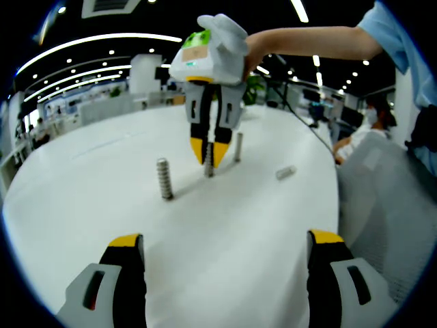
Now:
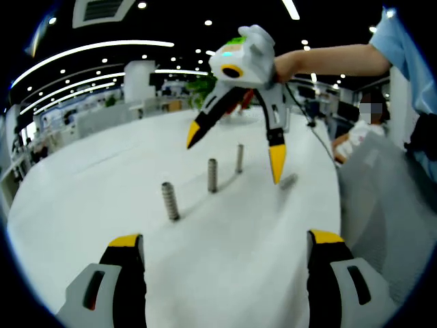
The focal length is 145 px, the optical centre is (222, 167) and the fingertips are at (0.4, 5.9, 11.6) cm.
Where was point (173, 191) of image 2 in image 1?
[168, 168]
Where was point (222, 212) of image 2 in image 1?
[217, 195]
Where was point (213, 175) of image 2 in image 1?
[210, 161]
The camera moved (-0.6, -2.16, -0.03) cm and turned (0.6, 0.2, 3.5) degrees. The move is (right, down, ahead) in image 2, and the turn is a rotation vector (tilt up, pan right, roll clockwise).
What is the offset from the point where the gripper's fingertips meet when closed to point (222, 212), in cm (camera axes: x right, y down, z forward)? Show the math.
Match in image 1: (217, 195)
Lens distortion: small
Corrected for the turn = (217, 195) rotated by (-0.6, -0.2, -3.5) degrees = (218, 197)
Shift in y = 197 - 212 = -15 px
Pixels from centre = 197 - 167 = 30 px
Depth = (focal length * move down - pixels from centre * move ahead) / shift = (145 * (-2.16) - 30 * (-0.03)) / (-15) = (-313.2 - (-0.9)) / (-15) = -312.3 / (-15) = 20.8 cm
Right of the camera = (x - centre x) * depth / focal length = (222 - 222) * 20.8 / 145 = 0.0 cm
Down from the camera = (y - centre y) * depth / focal length = (212 - 167) * 20.8 / 145 = 6.5 cm
From the fingertips = (right, down, depth) - fingertips = (0.0, 6.5, 20.8) - (0.4, 5.9, 11.6) = (-0.4, 0.6, 9.2) cm
Between the fingers? no
